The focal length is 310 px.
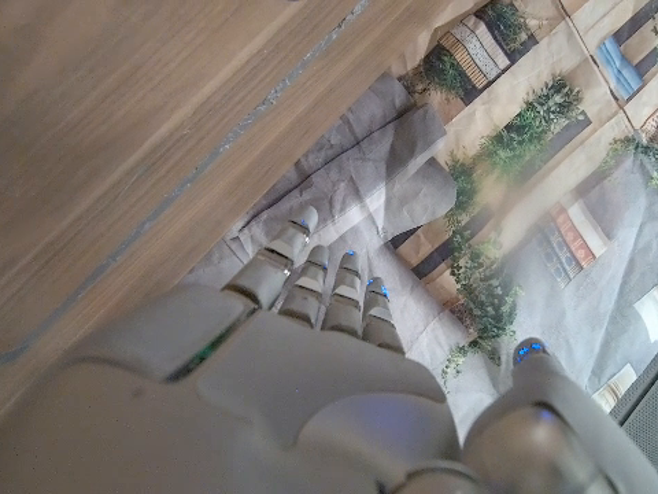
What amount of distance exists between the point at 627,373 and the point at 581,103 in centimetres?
53.6

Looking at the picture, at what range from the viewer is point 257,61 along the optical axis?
252mm

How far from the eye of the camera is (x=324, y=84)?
394mm

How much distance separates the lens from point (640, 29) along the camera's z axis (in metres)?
0.579

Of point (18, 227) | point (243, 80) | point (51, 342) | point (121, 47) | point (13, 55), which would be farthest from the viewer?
point (51, 342)

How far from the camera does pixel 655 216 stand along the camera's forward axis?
0.560 meters

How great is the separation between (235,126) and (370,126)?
0.339 metres

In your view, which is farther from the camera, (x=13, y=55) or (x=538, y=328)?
(x=538, y=328)

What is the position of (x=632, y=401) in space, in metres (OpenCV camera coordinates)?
(1.207, 0.567, 1.049)

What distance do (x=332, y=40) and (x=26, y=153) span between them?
0.861 ft

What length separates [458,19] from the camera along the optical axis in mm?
565

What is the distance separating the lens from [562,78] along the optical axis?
56.4 centimetres

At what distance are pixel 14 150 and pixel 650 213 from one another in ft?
2.981

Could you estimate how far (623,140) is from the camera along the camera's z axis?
22.16 inches

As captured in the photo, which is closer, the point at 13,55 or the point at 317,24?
the point at 13,55

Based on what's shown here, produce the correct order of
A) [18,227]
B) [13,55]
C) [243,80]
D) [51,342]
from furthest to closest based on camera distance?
1. [51,342]
2. [243,80]
3. [18,227]
4. [13,55]

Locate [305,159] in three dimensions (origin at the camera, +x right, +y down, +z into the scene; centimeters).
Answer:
(-3.9, -14.3, 56.6)

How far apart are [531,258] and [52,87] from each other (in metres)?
0.669

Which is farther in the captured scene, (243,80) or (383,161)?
(383,161)

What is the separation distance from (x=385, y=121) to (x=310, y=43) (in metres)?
0.316

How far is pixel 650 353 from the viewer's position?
0.569 meters

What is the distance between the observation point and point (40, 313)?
11.43 inches

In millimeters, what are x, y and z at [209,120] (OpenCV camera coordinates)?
(-93, -93, 263)
